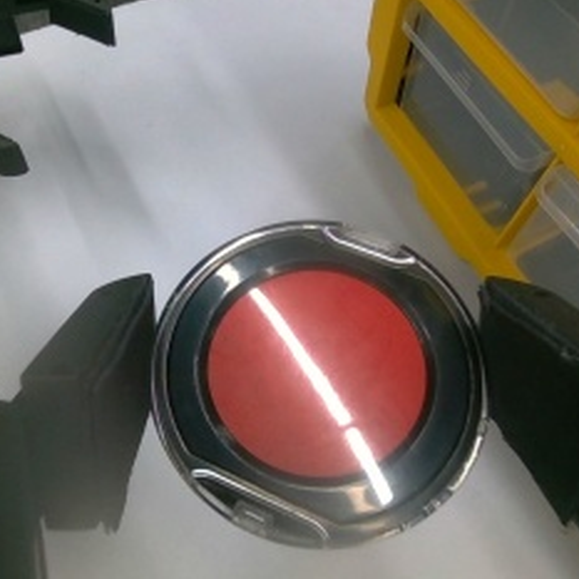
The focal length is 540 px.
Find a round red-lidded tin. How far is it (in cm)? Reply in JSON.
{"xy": [316, 386], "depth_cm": 8.3}
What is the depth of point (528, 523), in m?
0.268
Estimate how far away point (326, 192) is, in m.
0.357
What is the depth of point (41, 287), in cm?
33.0
